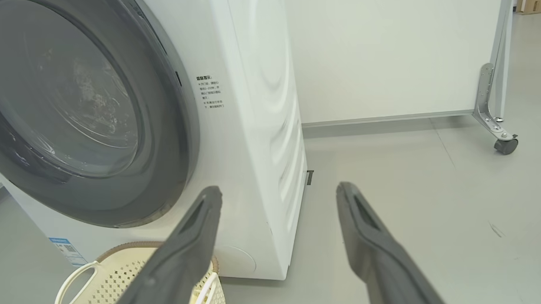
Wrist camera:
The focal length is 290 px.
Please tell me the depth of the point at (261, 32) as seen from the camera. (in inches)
19.5
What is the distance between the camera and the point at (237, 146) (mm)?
442
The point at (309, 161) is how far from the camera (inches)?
40.5
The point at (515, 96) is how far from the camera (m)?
1.123
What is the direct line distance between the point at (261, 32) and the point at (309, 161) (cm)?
60.2
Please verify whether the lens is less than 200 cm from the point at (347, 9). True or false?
True
